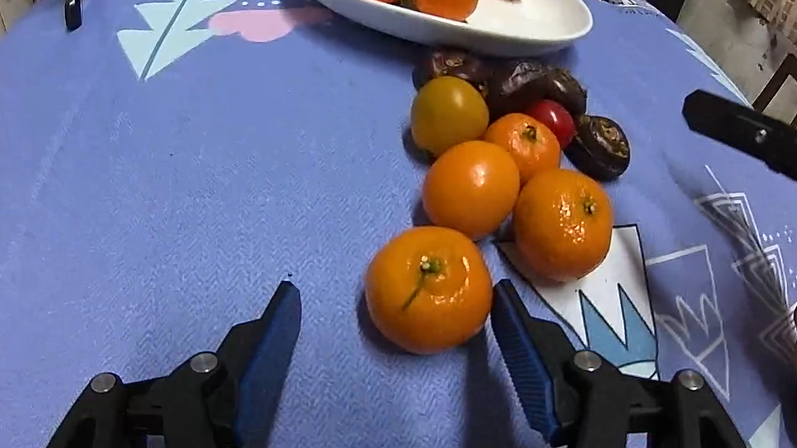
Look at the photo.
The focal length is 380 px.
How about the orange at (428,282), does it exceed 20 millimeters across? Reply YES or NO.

YES

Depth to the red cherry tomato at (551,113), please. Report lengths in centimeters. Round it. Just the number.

18

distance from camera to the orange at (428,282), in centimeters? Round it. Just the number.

10

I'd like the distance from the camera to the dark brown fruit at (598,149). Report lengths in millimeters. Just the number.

181

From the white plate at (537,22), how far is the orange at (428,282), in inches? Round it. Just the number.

11

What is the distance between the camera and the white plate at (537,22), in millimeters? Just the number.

291

